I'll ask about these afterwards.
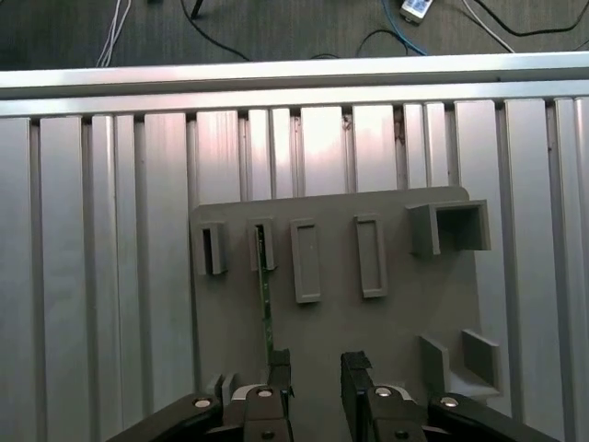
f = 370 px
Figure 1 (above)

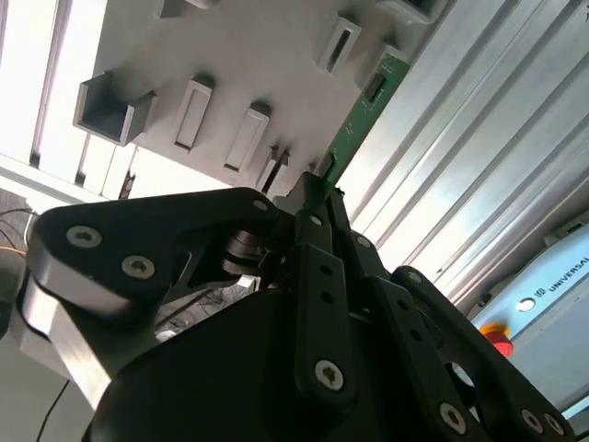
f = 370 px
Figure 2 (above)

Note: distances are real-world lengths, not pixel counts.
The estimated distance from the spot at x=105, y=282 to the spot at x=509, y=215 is 369 mm.
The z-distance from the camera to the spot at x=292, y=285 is 91 mm.
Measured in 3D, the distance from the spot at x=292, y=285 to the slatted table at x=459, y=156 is 276 mm.
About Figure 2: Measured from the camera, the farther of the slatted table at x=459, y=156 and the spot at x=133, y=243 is the slatted table at x=459, y=156.
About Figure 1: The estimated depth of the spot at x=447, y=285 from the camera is 267 mm.
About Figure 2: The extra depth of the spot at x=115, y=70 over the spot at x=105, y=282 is 206 mm.
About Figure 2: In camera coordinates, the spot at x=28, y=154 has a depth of 317 mm.
